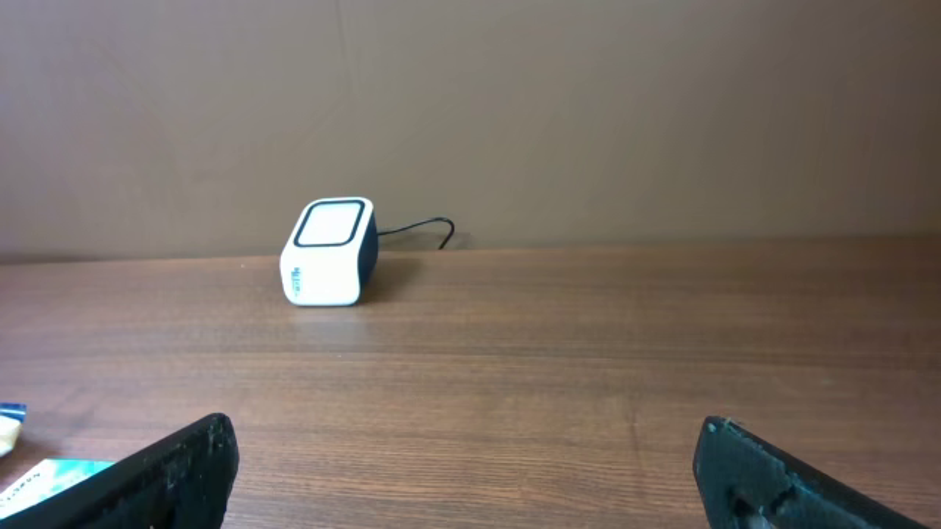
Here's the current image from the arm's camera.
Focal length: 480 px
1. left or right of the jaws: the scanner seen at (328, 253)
left
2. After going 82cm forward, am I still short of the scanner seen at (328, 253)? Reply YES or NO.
NO
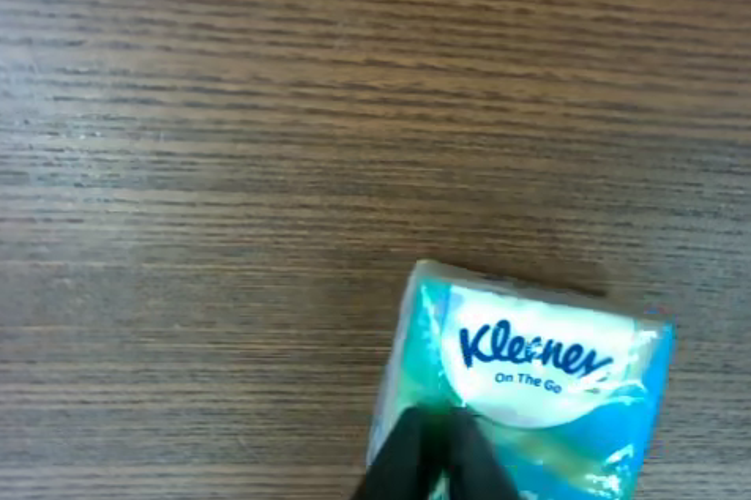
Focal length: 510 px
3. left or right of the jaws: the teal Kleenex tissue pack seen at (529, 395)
right
